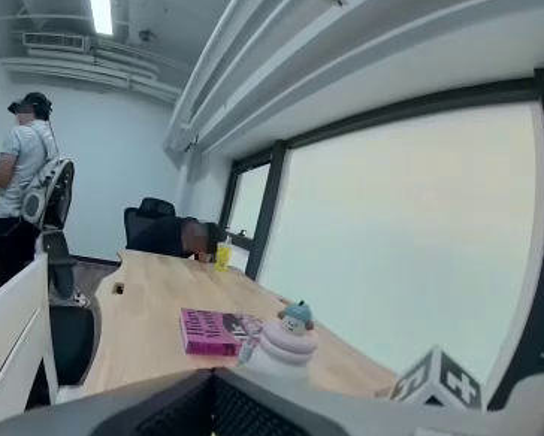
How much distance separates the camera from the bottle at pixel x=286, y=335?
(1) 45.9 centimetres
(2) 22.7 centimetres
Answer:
2
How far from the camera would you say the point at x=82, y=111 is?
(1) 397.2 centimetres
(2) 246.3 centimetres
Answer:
2
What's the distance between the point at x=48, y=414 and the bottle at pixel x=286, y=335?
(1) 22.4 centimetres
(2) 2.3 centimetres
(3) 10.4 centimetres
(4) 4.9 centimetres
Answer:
1
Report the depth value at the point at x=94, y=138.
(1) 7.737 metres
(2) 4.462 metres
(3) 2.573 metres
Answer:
3
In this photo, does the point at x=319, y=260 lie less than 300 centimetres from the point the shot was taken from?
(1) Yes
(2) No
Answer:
1
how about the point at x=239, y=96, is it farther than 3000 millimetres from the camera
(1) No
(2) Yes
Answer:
1
